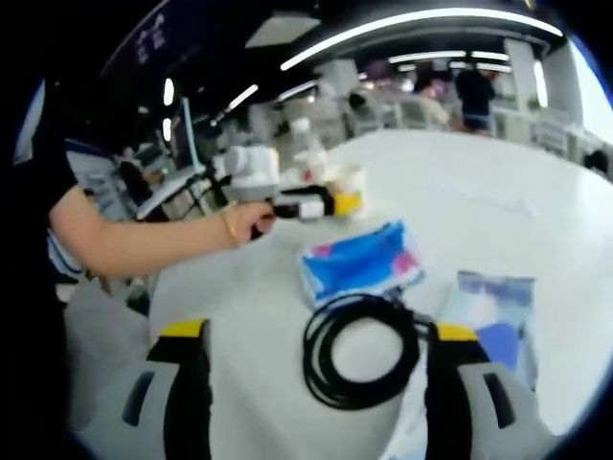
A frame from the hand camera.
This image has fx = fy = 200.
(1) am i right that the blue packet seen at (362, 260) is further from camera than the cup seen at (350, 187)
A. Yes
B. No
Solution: B. No
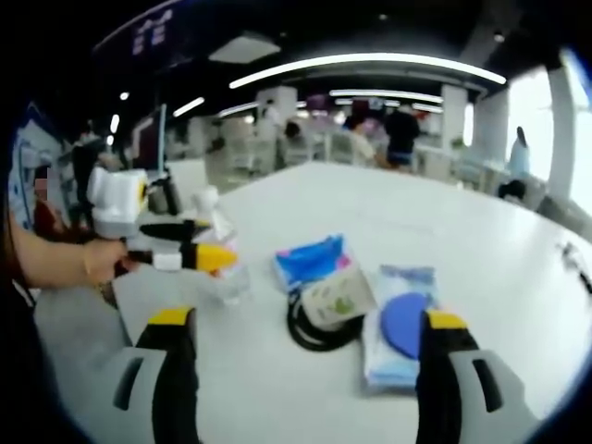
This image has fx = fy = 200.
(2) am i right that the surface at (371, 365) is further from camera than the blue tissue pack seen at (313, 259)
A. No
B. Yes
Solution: A. No
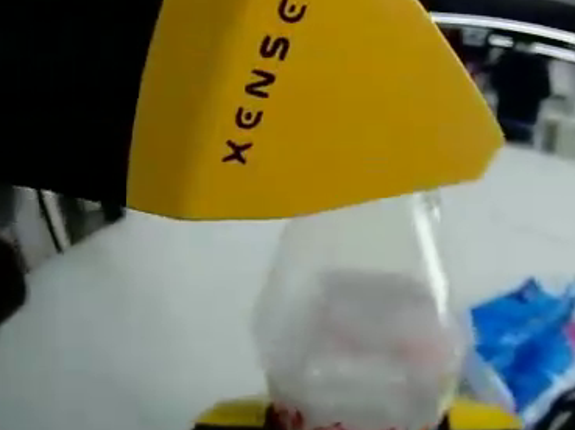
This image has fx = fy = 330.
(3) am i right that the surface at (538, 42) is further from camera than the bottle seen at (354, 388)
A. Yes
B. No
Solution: A. Yes
